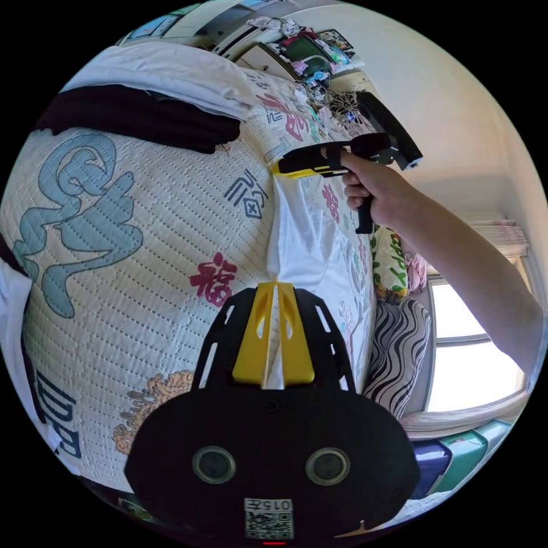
Operator: Depth check: which is nearer the camera, pixel (362, 278) or pixel (330, 250)?
Robot: Pixel (330, 250).
Operator: please estimate depth for pixel (369, 264)
In mm, please. A rough figure will do.
Robot: ~934 mm.
Operator: Which sits closer to the camera, pixel (348, 299) or pixel (411, 307), in this frame?
Robot: Pixel (348, 299).
Operator: How far is pixel (330, 250) from pixel (411, 307) in mm? A rough figure will do.
Robot: ~1091 mm.
Operator: distance camera pixel (235, 240)
In mm, please. A rough figure will do.
Robot: ~176 mm.
